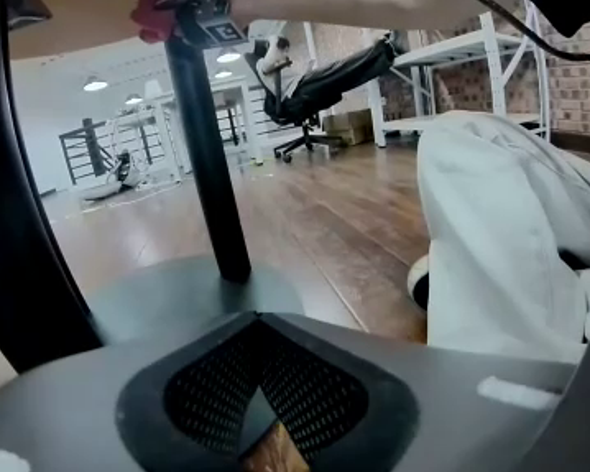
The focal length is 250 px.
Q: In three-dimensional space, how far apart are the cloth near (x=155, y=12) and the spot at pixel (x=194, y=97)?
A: Estimated: 17.0 centimetres.
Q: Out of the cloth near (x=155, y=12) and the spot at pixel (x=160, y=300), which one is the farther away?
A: The spot at pixel (x=160, y=300) lies farther out.
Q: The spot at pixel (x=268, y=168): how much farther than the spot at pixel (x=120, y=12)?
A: 143.2 centimetres behind.
